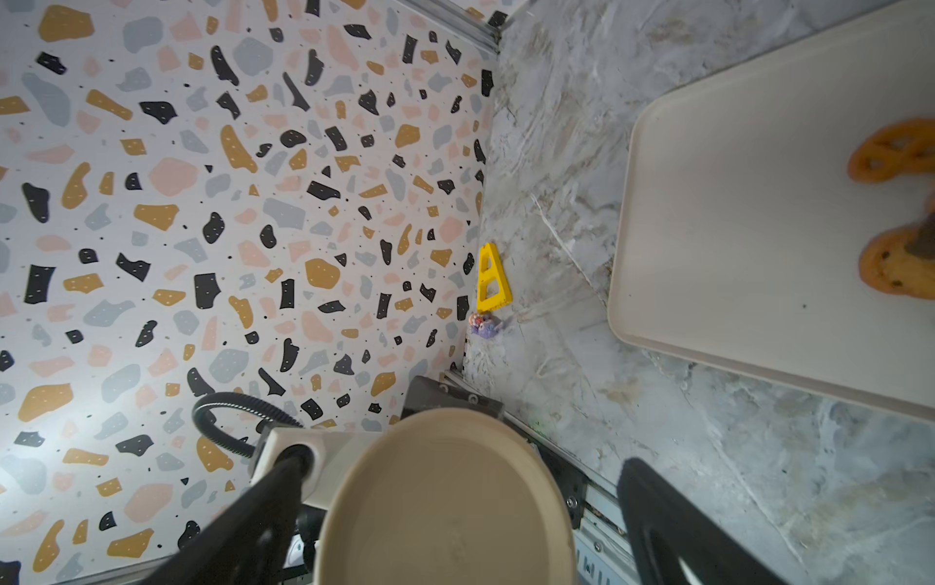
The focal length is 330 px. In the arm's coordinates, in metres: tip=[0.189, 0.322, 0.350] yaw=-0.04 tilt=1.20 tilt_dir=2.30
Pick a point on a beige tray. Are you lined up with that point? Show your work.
Beige tray: at (748, 220)
Where the gripper would land if lowered straight down: (541, 466)
Offset right in the image ≈ -0.020 m (measured parallel to the ground, though from here the point appears right of the landing spot)
Offset up in the image ≈ 0.165 m
Image right, in the arm's axes = (cos(yaw), sin(yaw)) = (cos(-0.04), sin(-0.04)) = (0.999, -0.040)
Image up, in the arm's axes = (-sin(yaw), cos(yaw)) = (0.040, 0.999)
Move = offset right · image right + offset up · image up = -0.020 · (0.999, -0.040) + 0.165 · (0.040, 0.999) = (-0.013, 0.166) m
Goal = tip + move = (0.189, 0.322) + (-0.013, 0.166) = (0.176, 0.488) m
Distance to move = √((-0.013)² + 0.166²) = 0.167 m
Lined up (within 0.02 m)? 0.167 ≥ 0.02, so no
